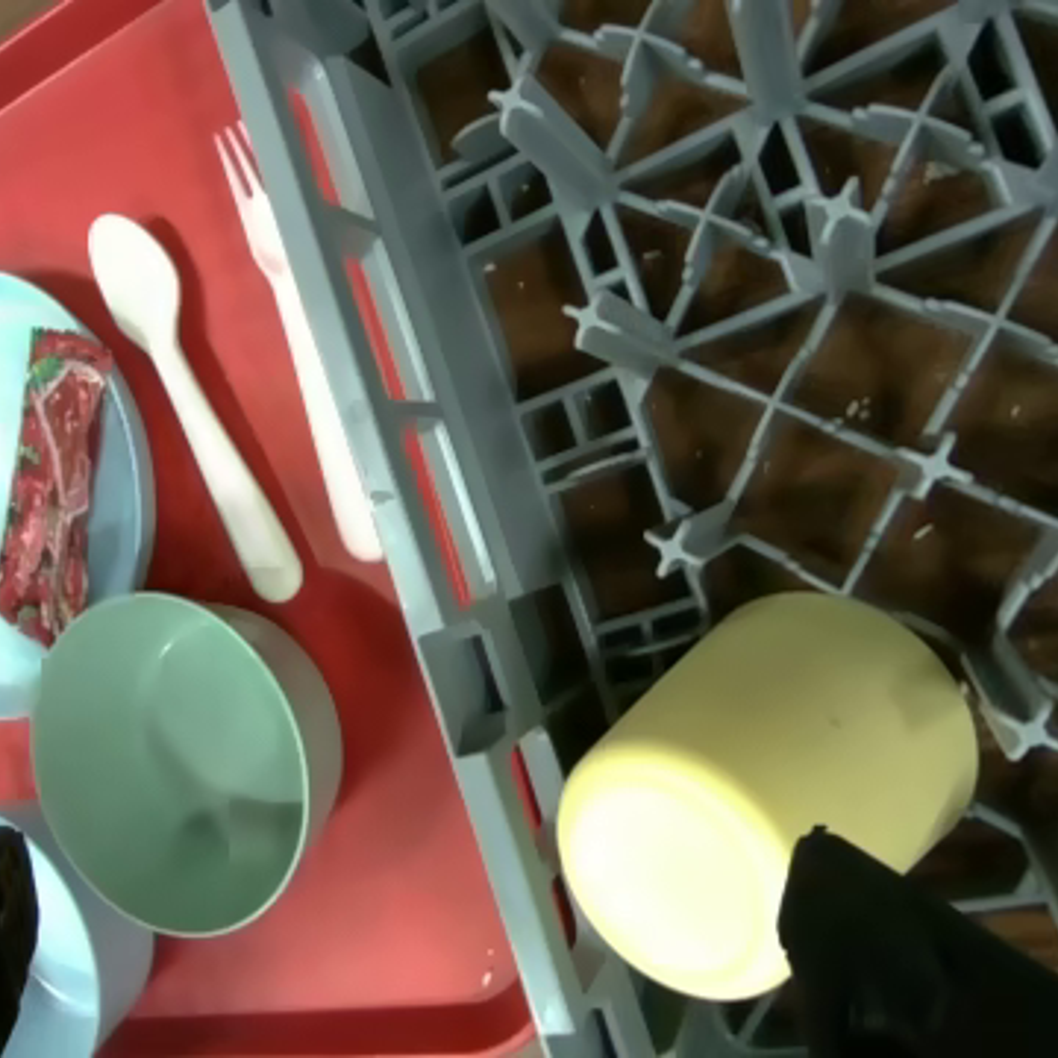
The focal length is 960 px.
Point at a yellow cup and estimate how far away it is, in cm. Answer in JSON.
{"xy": [768, 794], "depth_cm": 18.6}
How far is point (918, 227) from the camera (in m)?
0.252
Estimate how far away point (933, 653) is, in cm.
23.0
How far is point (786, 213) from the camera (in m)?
0.260
